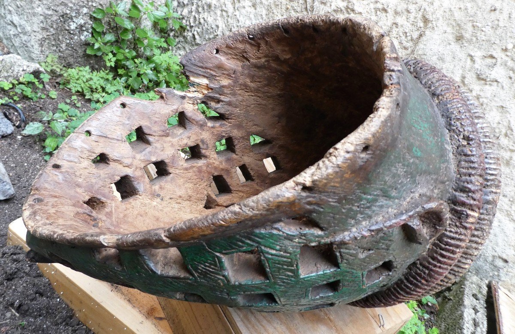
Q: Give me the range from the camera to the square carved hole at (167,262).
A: 40.7 centimeters
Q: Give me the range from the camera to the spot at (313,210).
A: 36.5 centimeters
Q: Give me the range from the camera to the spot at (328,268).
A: 40.1 centimeters
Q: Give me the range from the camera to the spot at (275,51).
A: 56.0 centimeters
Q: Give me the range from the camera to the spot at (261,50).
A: 56.3 centimeters
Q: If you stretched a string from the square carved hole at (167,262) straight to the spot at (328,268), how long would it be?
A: 11.3 centimeters
